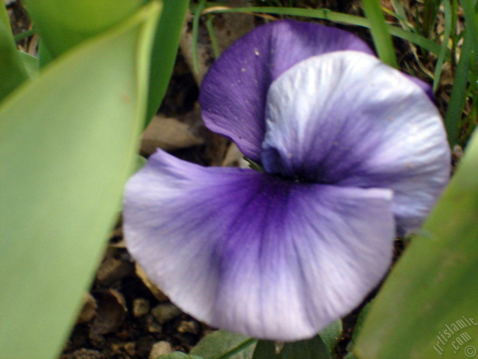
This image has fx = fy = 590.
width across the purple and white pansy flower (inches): 2
